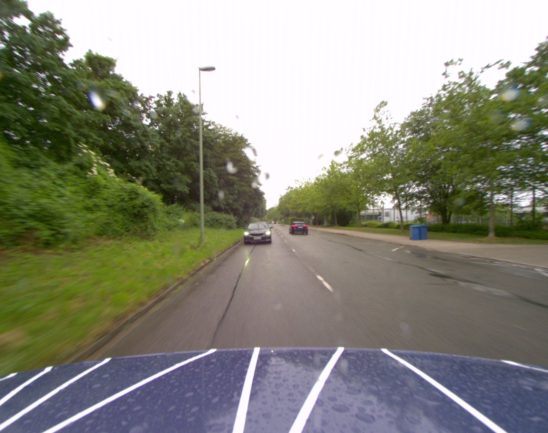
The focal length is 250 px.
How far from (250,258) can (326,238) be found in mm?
11480

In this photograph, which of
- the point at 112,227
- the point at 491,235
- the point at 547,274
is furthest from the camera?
the point at 491,235

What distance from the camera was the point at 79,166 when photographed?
38.6ft

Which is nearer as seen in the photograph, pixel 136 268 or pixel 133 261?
pixel 136 268

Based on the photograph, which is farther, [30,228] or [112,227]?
[112,227]

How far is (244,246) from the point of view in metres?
16.2

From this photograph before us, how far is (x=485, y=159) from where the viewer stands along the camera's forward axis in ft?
54.8

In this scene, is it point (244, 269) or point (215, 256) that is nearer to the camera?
point (244, 269)

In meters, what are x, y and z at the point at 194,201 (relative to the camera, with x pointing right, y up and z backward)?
(-9.30, 1.75, -28.01)

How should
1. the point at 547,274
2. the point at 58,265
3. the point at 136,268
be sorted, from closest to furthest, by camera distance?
1. the point at 58,265
2. the point at 136,268
3. the point at 547,274

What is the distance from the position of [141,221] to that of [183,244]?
2.40 metres

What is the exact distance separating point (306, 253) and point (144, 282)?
8051mm

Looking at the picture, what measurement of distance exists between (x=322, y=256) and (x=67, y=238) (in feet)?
31.1

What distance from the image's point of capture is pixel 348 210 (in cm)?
4713

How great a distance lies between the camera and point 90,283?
503cm

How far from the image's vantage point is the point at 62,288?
4.64 meters

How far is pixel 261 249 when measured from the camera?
14.0 m

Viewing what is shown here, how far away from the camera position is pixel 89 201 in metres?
11.5

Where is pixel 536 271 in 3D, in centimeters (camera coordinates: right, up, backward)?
(857, -181, -872)

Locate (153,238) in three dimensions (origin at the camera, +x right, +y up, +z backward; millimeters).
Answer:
(-6737, -1256, -13344)

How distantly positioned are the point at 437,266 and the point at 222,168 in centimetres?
2629

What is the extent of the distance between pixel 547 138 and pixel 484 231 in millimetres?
7029

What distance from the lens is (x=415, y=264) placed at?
367 inches
